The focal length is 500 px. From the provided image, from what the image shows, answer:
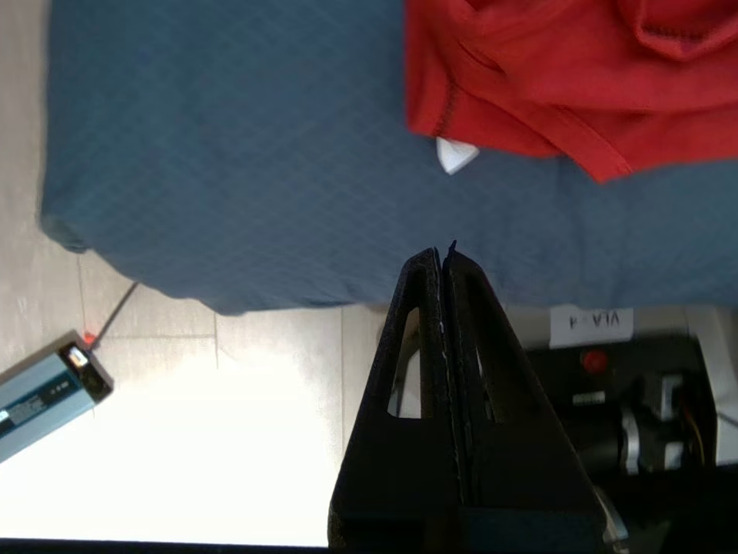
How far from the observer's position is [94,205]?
0.781ft

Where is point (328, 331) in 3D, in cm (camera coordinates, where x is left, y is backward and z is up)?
(6.3, -80.9, -8.8)

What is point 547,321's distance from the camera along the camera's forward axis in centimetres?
56.4

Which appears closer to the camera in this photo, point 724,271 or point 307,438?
point 724,271

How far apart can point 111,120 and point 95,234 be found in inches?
2.50

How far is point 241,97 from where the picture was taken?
0.20 m

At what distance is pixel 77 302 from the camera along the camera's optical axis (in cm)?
81.8

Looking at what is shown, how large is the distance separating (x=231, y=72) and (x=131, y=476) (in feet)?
2.86

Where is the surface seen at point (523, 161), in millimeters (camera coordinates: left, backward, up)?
(-67, -213, 49)

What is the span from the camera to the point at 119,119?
215 millimetres

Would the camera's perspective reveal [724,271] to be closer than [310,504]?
Yes

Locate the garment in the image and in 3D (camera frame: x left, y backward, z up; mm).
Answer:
[634,70], at (-94, -171, 73)

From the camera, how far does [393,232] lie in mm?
232

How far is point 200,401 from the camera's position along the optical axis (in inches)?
32.99

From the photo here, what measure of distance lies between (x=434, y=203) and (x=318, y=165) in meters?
0.05

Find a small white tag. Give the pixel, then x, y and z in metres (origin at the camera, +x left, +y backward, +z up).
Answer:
[453, 156], at (-0.035, -0.204, 0.049)

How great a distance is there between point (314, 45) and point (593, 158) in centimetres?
11.8

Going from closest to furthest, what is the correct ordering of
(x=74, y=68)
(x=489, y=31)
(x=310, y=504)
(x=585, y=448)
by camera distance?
(x=489, y=31) → (x=74, y=68) → (x=585, y=448) → (x=310, y=504)

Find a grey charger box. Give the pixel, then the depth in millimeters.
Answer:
[18,399], 821 millimeters

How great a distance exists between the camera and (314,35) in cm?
19.2
